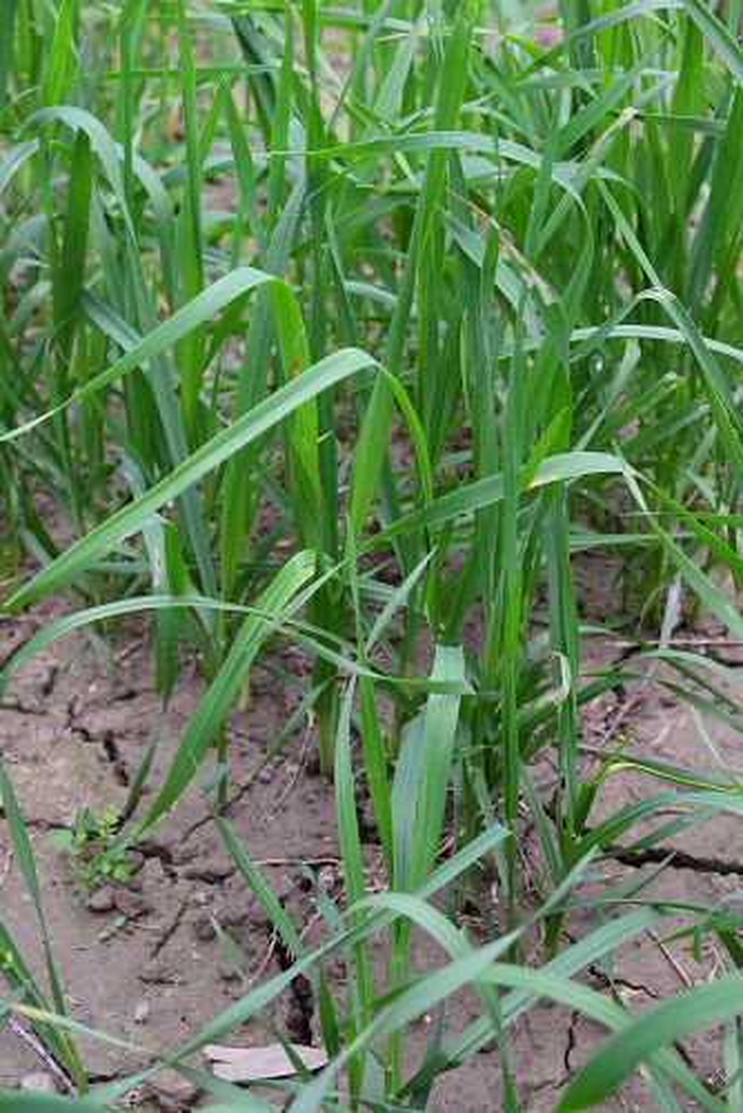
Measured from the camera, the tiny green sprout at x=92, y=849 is 1.29 metres away.
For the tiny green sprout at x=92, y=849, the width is 0.04 metres.
